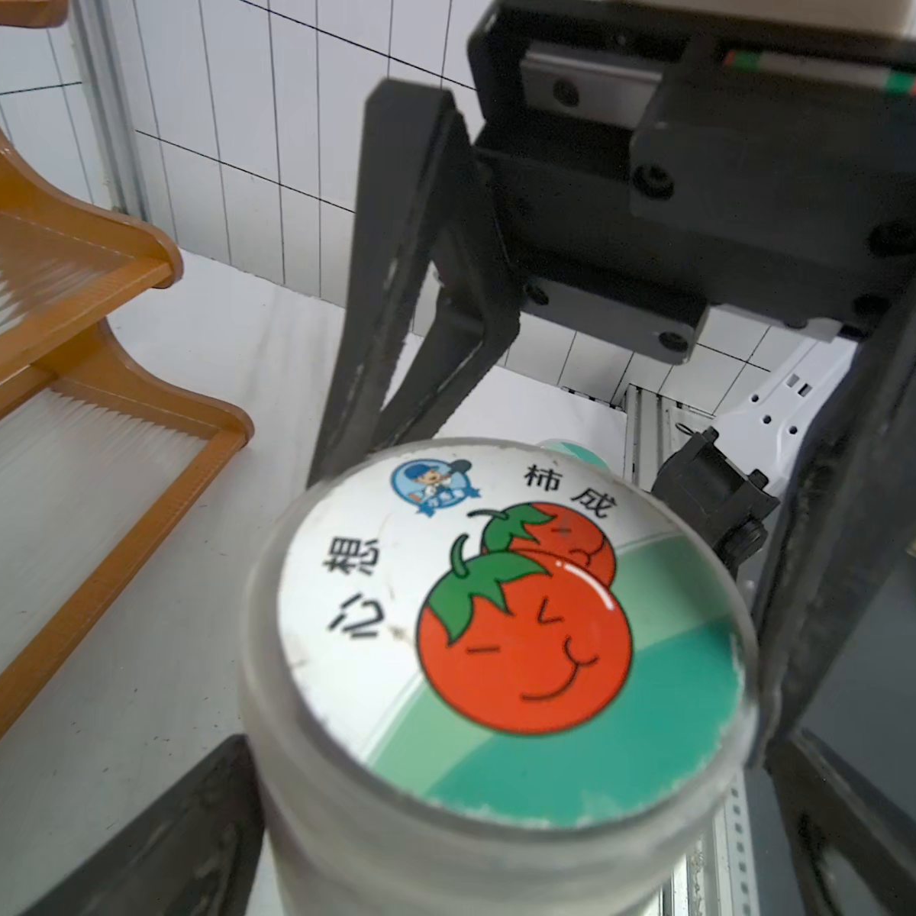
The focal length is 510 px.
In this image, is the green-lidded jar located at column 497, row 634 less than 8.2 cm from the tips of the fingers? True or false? True
